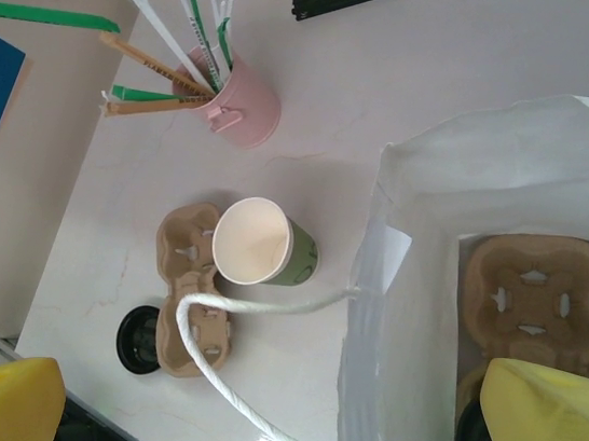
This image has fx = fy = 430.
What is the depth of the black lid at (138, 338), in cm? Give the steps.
Real size ≈ 8.6 cm
Edges: (138, 307), (138, 373)
Apparent size = 373 − 307 = 66 px
Distance from the camera = focal length × real size ÷ apparent size = 430 × 8.6 ÷ 66 = 56.0 cm
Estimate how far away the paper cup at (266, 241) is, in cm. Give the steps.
Real size ≈ 10.9 cm
Edges: (212, 240), (314, 242)
Apparent size = √((314 − 212)² + (242 − 240)²) = 102 px
Distance from the camera = focal length × real size ÷ apparent size = 430 × 10.9 ÷ 102 = 46.0 cm
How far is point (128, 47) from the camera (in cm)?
49.0
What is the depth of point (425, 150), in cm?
20.9
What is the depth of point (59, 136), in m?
0.79
